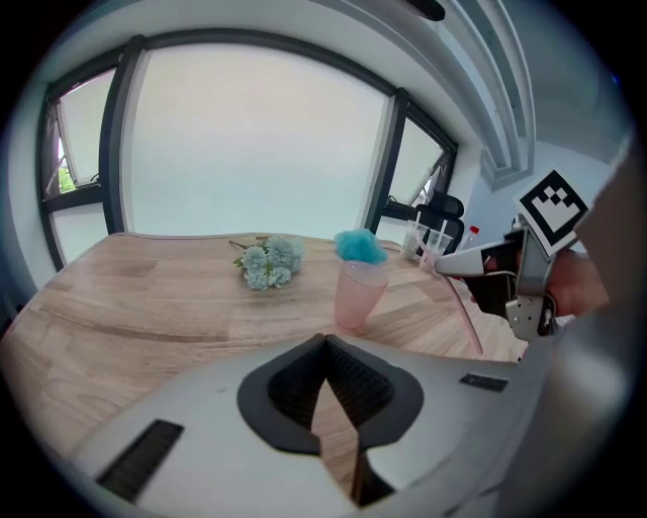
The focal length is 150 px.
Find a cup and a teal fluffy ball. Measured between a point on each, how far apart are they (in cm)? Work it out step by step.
Cup: at (359, 293), depth ≈ 20.1 cm
Teal fluffy ball: at (359, 245), depth ≈ 47.0 cm
Offset in the image plane ≈ 10.9 cm
Depth offset = 47.0 − 20.1 = 26.9 cm
Distance = √(offset in the image plane² + depth offset²) = √(10.9² + 26.9²) = 29.0 cm
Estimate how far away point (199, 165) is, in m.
0.574
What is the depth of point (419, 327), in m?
0.256
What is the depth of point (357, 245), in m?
0.470
